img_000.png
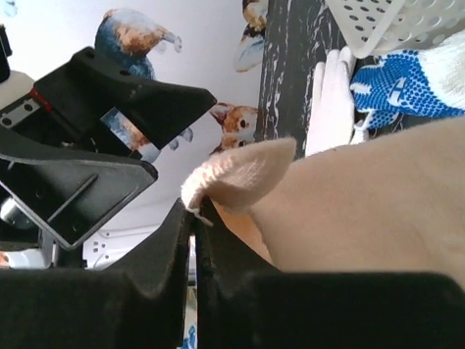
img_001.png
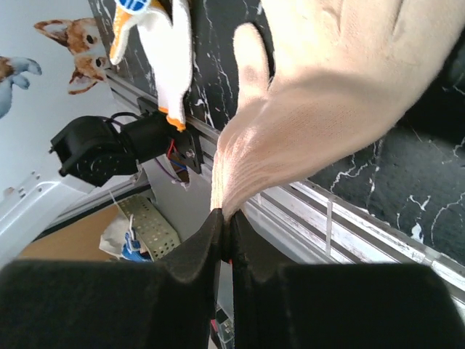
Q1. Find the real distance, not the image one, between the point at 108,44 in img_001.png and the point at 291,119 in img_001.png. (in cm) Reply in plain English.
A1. Measured point to point, the point at 108,44 in img_001.png and the point at 291,119 in img_001.png are 52.3 centimeters apart.

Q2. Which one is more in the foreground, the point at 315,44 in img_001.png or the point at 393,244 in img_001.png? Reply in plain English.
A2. In the comparison between the point at 315,44 in img_001.png and the point at 393,244 in img_001.png, the closer to the camera is the point at 315,44 in img_001.png.

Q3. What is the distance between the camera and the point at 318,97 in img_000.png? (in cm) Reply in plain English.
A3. The point at 318,97 in img_000.png is at a depth of 52.9 centimeters.

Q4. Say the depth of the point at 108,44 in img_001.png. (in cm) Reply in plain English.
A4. The camera is separated from the point at 108,44 in img_001.png by 53.2 centimeters.

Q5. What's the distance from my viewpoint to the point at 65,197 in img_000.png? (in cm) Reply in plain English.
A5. In camera coordinates, the point at 65,197 in img_000.png has a depth of 22.1 centimeters.

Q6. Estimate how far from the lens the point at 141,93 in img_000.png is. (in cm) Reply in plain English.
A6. The point at 141,93 in img_000.png has a depth from the camera of 27.6 centimeters.

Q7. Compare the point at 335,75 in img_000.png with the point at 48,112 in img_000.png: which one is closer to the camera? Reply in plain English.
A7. Of the point at 335,75 in img_000.png and the point at 48,112 in img_000.png, nearest the camera position is the point at 48,112 in img_000.png.

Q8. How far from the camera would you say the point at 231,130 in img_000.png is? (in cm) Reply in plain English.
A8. The z-distance from the camera to the point at 231,130 in img_000.png is 85.9 centimeters.

